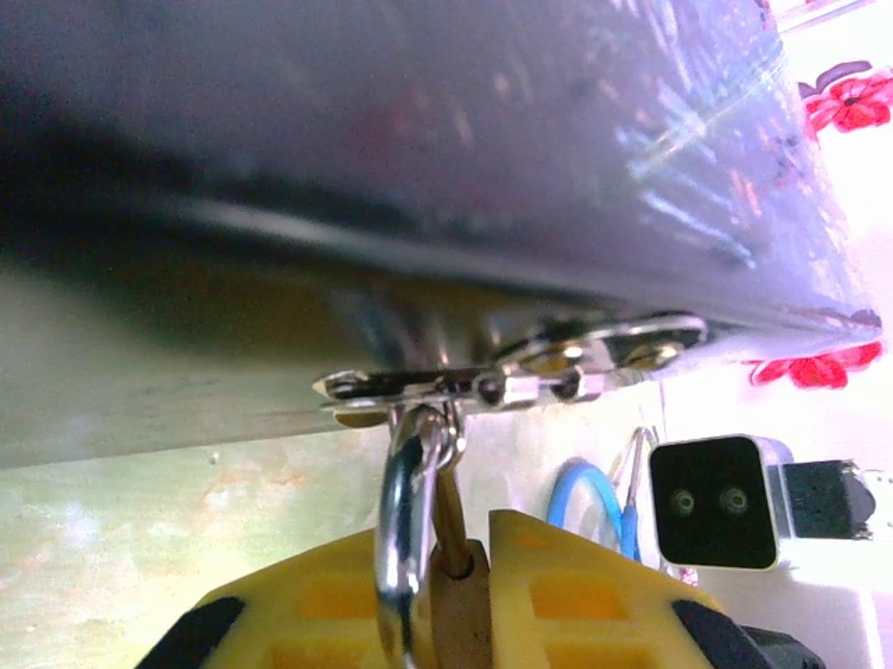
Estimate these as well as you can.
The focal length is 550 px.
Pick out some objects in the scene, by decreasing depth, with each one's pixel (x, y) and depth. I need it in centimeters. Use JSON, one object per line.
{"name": "blue handled scissors", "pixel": [624, 521], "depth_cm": 37.0}
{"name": "black camera", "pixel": [736, 501], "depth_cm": 17.5}

